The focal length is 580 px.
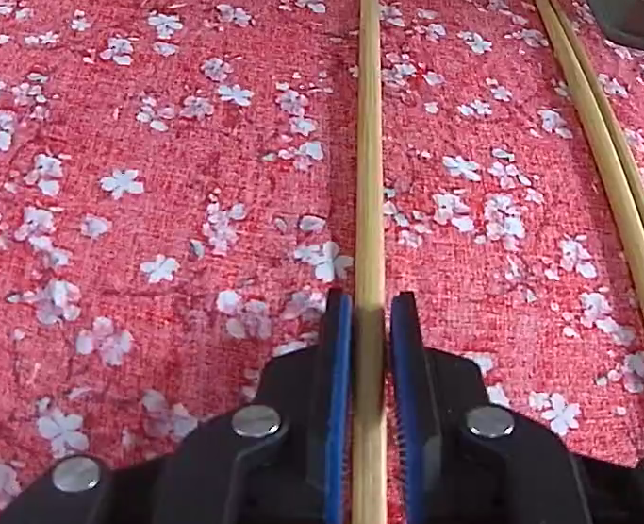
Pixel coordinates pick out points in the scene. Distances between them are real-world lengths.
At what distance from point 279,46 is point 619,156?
0.396 feet

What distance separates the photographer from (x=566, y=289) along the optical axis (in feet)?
0.49

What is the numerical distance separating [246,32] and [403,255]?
9.4cm

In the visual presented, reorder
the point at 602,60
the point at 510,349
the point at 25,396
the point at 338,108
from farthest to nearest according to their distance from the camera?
the point at 602,60, the point at 338,108, the point at 510,349, the point at 25,396

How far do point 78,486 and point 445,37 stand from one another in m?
0.19

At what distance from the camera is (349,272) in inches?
5.62

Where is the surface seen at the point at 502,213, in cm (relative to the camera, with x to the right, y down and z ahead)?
(5.1, -1.3, 15.9)

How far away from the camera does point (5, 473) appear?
4.18 inches

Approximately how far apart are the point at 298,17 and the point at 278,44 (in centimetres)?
1.7

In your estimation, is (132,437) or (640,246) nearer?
(132,437)

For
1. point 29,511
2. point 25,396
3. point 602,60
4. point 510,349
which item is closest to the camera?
point 29,511

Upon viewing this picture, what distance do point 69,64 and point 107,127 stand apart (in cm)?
3.2

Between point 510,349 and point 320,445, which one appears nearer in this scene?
point 320,445

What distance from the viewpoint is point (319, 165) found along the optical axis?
15.8 centimetres

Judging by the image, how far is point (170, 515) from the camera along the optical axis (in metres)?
0.06

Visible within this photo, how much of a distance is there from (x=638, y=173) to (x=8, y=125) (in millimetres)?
201

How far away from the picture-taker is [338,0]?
0.650ft

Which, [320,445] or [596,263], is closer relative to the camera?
[320,445]

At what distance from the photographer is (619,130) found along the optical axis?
179 millimetres

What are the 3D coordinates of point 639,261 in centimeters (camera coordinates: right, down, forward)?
(9.2, 0.2, 15.1)

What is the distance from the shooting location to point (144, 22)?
0.18m

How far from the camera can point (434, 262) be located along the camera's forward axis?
148 millimetres

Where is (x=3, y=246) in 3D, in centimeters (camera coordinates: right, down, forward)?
(-8.1, -0.1, 13.1)
